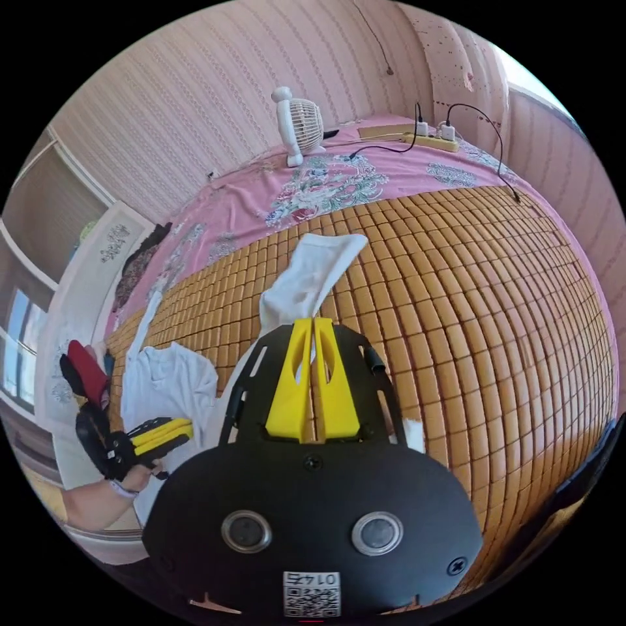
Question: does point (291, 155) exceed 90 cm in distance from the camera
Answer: nope

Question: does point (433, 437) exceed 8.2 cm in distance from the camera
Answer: yep

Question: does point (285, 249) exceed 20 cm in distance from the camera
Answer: yep

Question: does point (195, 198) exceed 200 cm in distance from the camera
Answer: nope

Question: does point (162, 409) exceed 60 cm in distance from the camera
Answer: nope

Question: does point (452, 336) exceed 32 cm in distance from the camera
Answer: nope

